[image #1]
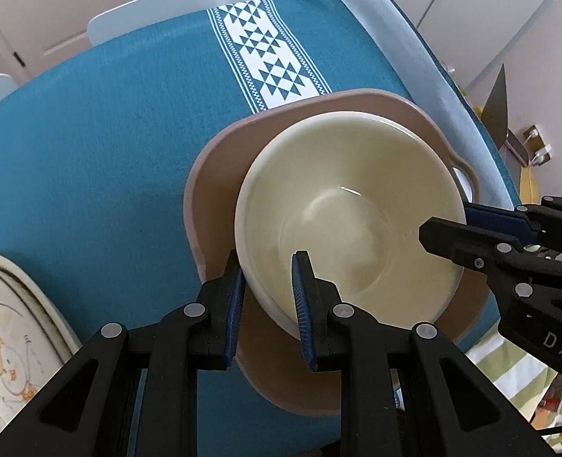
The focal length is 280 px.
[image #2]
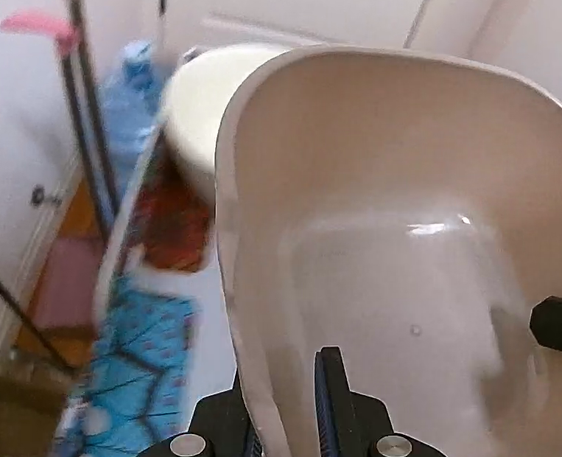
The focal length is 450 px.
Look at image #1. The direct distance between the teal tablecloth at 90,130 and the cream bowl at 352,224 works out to 9 inches.
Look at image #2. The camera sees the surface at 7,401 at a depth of 31 inches.
